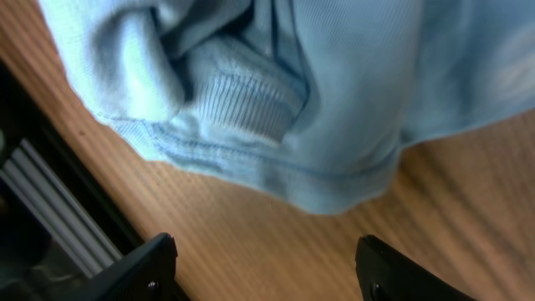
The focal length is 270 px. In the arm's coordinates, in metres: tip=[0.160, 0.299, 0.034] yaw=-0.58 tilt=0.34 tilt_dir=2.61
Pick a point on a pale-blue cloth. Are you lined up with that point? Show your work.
Pale-blue cloth: at (276, 94)
Where the gripper would land: (291, 192)
Error right in the picture ≈ -0.003 m
Error up in the picture ≈ 0.050 m
Picture right, in the arm's axes = (cos(yaw), sin(yaw)) = (cos(-0.58), sin(-0.58)) = (0.836, -0.548)
Picture up, in the arm's axes = (-sin(yaw), cos(yaw)) = (0.548, 0.836)
Move = error right × picture right + error up × picture up = -0.003 × (0.836, -0.548) + 0.050 × (0.548, 0.836) = (0.025, 0.043) m
Target = tip + move = (0.160, 0.299) + (0.025, 0.043) = (0.185, 0.342) m
Length of the move = √(0.025² + 0.043²) = 0.050 m
Lined up (within 0.02 m)? 0.050 ≥ 0.02, so no
